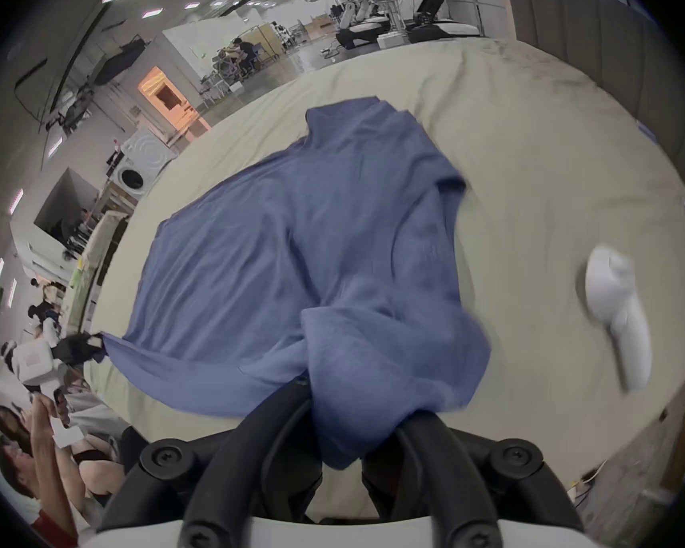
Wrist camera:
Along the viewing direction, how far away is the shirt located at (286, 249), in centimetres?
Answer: 25.9 centimetres
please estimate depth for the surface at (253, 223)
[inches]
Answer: 12.3 inches
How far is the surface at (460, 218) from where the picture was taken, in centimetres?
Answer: 21.0 centimetres
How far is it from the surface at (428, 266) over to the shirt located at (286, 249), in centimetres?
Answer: 15.8 centimetres
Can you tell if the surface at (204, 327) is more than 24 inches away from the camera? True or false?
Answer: False
